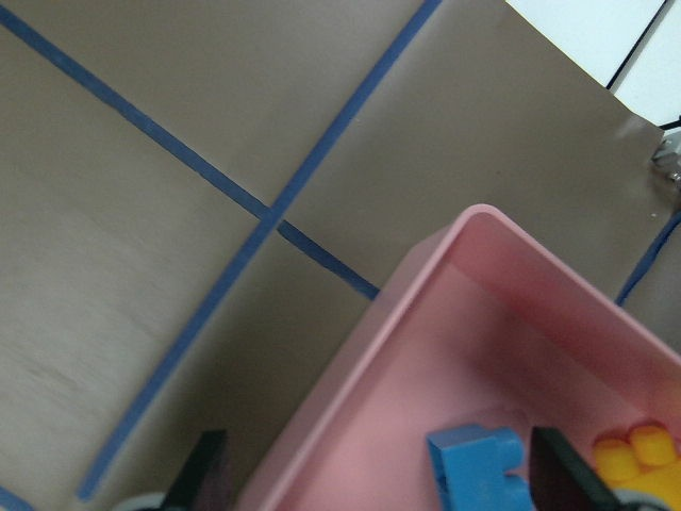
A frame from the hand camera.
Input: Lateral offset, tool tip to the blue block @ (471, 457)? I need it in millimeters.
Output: 67 to the right
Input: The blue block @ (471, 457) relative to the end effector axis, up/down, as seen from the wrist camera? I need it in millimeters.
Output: 85 down
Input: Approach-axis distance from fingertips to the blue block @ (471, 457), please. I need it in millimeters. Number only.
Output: 142
